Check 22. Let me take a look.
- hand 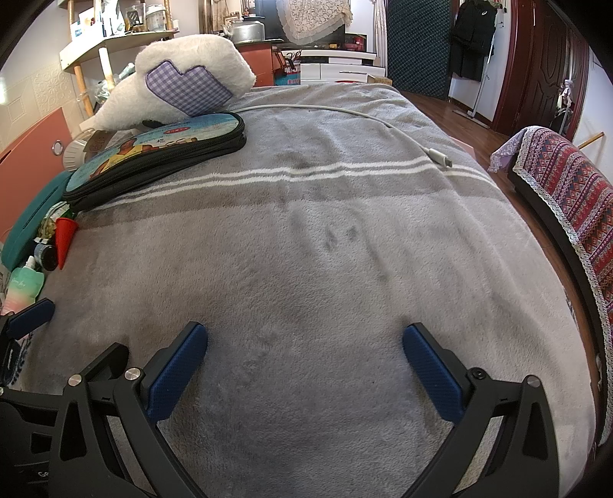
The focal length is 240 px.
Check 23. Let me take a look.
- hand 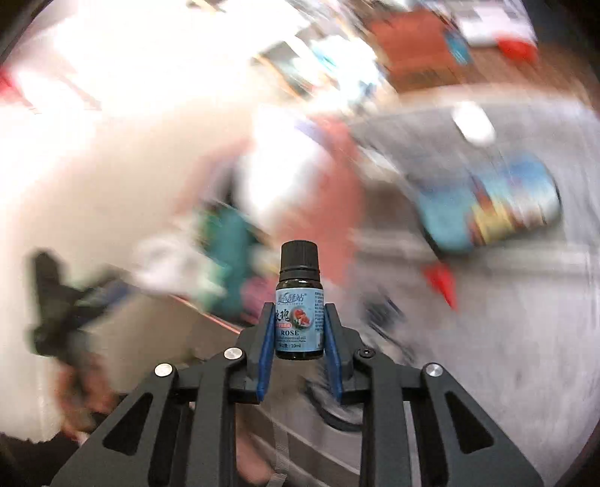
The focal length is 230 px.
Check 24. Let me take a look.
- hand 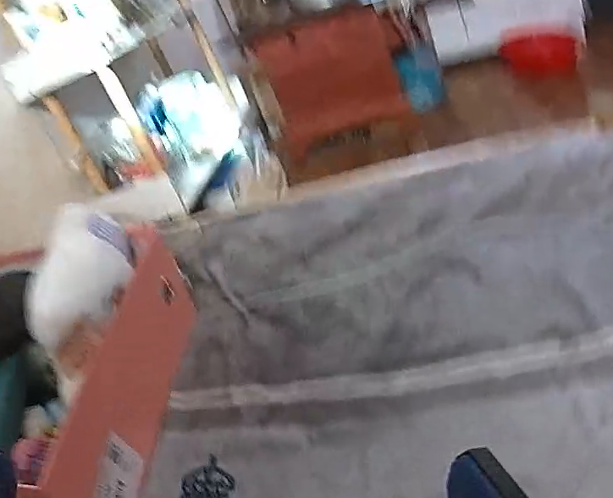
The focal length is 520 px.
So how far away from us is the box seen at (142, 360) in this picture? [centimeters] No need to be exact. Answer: ~44 cm
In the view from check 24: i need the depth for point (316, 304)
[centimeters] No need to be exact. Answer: ~52 cm
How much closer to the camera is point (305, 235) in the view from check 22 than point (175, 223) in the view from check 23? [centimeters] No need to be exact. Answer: 30 cm
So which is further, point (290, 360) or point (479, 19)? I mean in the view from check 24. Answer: Point (479, 19)
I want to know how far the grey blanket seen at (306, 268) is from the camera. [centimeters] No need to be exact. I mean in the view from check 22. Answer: ~17 cm
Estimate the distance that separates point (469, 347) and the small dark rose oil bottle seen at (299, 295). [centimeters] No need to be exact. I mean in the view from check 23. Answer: ~24 cm
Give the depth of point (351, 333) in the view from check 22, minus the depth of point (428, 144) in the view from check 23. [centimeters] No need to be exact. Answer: -21 cm
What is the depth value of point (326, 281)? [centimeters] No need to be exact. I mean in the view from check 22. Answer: ~16 cm
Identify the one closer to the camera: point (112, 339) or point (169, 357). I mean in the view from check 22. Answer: Point (169, 357)
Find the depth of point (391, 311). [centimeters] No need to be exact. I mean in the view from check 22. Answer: ~15 cm
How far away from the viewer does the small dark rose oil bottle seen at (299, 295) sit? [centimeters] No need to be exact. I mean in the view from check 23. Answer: ~11 cm
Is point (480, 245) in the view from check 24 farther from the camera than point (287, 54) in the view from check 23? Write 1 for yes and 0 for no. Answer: 0
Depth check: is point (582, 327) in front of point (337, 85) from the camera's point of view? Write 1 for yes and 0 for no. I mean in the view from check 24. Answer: 1
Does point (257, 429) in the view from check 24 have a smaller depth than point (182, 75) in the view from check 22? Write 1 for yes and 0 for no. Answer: 0
